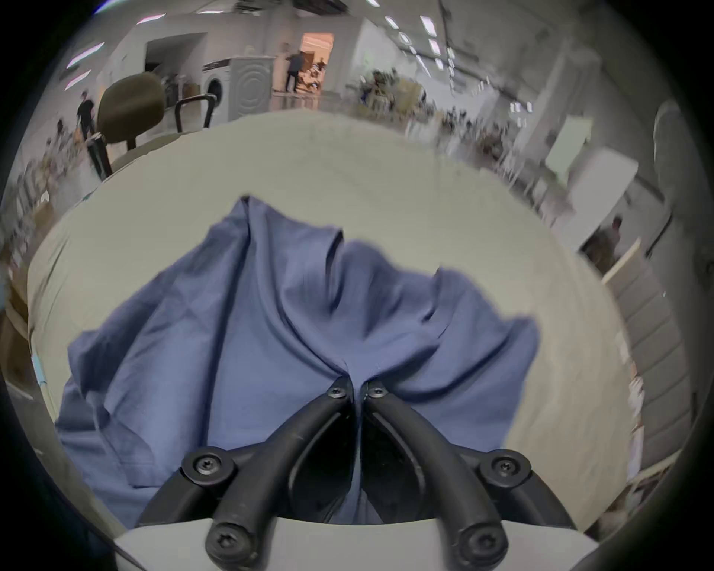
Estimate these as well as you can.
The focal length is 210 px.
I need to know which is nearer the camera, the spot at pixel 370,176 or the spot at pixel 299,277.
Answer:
The spot at pixel 299,277 is closer to the camera.
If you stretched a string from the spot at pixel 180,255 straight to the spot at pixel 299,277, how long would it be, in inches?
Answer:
Best guess: 5.1 inches.
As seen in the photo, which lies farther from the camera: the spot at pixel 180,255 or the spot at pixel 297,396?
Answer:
I think the spot at pixel 180,255.
